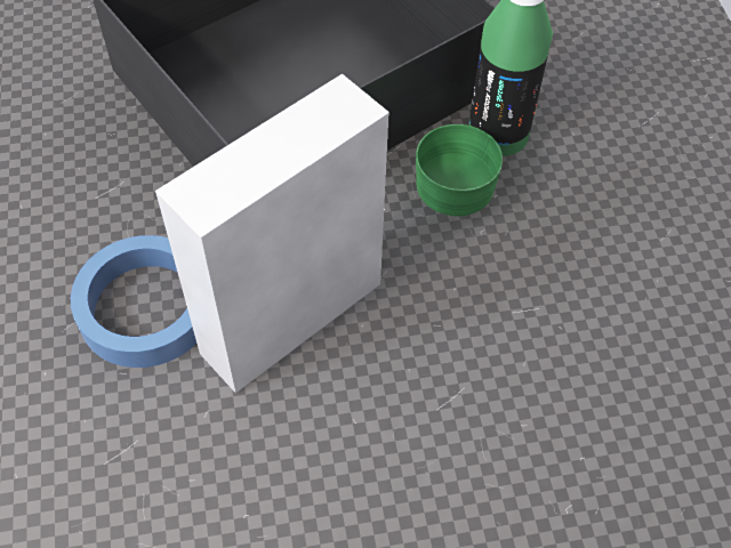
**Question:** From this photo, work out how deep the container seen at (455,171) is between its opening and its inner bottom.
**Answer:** 3.2 cm

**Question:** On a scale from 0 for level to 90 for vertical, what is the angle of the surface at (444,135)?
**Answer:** 87 degrees

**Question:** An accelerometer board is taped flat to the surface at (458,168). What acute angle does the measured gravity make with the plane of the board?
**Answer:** 90 degrees

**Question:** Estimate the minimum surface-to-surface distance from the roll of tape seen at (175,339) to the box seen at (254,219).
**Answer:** 0.8 cm

